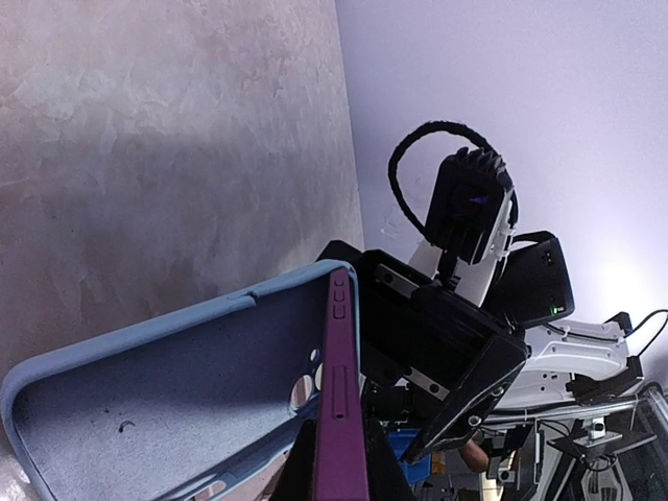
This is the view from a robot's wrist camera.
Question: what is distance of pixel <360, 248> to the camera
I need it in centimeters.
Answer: 61.7 centimeters.

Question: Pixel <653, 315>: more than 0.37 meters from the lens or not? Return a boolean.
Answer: True

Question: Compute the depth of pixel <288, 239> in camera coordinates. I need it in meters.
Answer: 0.299 meters.

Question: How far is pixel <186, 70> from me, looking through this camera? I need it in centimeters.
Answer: 16.3 centimeters.

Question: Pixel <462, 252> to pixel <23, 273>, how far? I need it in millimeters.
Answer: 182 millimeters.

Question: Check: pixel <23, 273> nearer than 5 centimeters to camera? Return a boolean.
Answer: False

